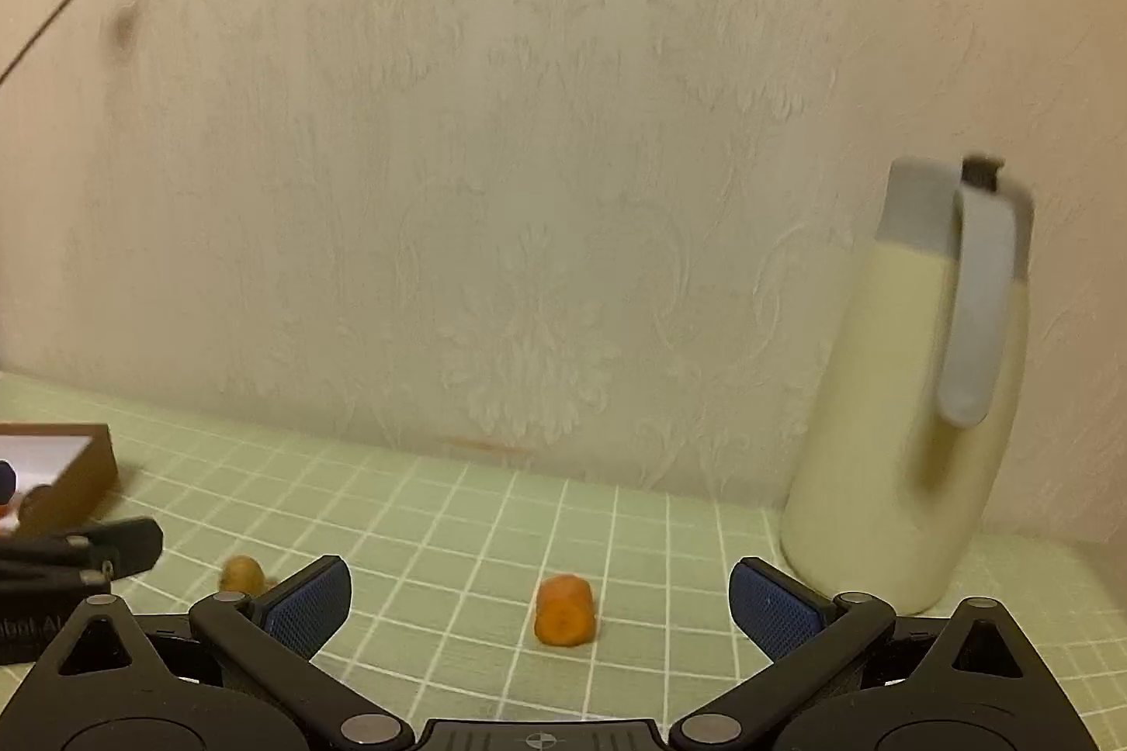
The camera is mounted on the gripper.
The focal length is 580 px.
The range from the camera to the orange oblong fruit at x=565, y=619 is 27.9 centimetres.
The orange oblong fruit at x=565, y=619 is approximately 3.0 centimetres in width.
